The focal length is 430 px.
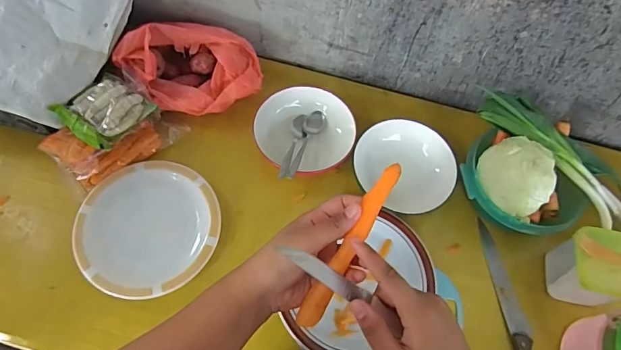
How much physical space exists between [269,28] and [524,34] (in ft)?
1.392

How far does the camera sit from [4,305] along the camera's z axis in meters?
0.636

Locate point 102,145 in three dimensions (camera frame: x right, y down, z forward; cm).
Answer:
(-32.3, -4.6, 66.8)

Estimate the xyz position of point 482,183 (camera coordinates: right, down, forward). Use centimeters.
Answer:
(27.3, 1.3, 68.1)

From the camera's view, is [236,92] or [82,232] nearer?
[82,232]

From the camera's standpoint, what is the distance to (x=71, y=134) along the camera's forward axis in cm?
68.9

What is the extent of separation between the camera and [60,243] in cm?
67.2

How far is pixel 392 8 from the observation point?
2.232 ft

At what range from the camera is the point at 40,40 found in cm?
69.2

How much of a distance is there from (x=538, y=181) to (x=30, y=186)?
2.624ft

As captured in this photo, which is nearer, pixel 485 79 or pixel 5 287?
pixel 5 287

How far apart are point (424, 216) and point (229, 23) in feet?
1.643

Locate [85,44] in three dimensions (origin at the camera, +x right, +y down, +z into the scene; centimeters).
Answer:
(-36.8, -21.2, 70.4)

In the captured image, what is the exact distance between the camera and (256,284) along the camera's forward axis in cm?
37.5

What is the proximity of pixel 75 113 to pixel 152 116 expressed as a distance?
0.371 ft

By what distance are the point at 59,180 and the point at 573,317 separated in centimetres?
85.5

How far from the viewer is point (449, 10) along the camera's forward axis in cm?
65.6

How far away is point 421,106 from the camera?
839 millimetres

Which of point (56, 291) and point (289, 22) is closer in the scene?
point (56, 291)

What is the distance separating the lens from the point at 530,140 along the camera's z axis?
0.644m

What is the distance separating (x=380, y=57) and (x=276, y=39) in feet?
0.646
